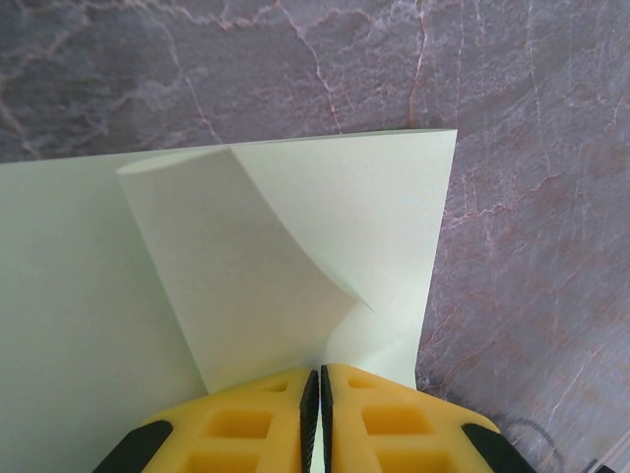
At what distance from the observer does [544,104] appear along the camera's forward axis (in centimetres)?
11.2

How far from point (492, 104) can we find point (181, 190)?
8.1 cm

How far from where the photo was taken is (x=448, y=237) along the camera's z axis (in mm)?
106

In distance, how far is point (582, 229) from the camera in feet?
0.52

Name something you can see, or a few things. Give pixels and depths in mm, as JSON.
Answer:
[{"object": "paper", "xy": [325, 197], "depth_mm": 76}]

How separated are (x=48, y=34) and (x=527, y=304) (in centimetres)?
16.3

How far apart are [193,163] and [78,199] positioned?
0.055 feet

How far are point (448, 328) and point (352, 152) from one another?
0.240 ft

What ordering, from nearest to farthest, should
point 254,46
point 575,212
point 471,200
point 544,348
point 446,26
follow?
point 254,46 < point 446,26 < point 471,200 < point 575,212 < point 544,348

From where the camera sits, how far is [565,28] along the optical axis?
10.5 centimetres

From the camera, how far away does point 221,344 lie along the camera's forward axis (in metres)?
0.07

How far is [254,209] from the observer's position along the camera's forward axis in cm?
6.8

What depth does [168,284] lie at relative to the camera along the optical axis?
64mm

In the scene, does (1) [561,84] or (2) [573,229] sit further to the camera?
(2) [573,229]

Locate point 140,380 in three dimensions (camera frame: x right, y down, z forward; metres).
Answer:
(-0.030, 0.025, 0.067)

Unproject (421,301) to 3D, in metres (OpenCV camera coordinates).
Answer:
(0.030, 0.017, 0.106)

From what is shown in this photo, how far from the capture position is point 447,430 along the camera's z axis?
0.201 ft

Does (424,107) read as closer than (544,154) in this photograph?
Yes
